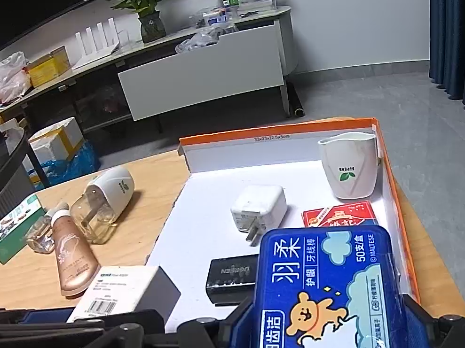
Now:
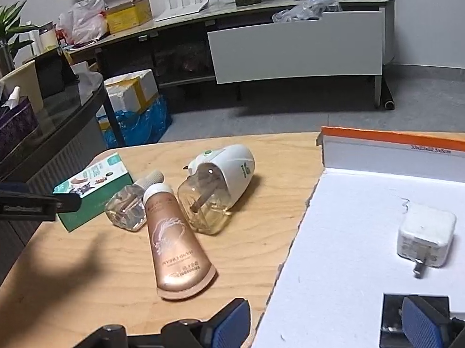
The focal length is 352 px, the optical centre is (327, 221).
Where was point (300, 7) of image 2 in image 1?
[199, 34]
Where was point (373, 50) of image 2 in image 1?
[272, 63]
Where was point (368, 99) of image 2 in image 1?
[279, 110]
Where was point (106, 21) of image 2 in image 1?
[29, 76]
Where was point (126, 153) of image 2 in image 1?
[46, 193]
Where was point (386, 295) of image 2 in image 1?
[213, 260]
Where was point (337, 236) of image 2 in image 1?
[192, 225]
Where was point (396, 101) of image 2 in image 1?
[305, 107]
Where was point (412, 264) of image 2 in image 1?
[246, 235]
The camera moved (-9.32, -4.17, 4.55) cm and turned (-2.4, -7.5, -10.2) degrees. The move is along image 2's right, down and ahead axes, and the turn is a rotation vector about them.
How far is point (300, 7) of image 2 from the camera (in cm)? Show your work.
Same point in image 1: (199, 34)
Lens distortion: too large to triangulate
Estimated depth ≈ 102.6 cm
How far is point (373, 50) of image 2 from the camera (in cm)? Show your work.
Same point in image 1: (272, 63)
Lens distortion: too large to triangulate
Estimated depth ≈ 106.6 cm
